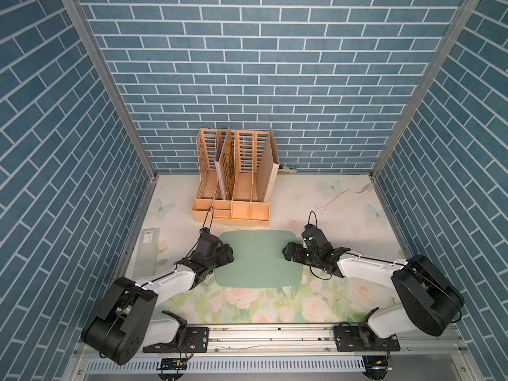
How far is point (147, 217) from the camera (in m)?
1.06
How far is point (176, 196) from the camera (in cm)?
114.8
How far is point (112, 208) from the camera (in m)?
0.93
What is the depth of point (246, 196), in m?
1.14
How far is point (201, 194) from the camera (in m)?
1.11
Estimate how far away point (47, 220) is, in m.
0.63
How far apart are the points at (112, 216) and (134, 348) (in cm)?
62.2
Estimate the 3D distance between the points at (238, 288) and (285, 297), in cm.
17.4
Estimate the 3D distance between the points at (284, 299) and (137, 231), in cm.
68.1
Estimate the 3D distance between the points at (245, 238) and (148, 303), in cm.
58.0
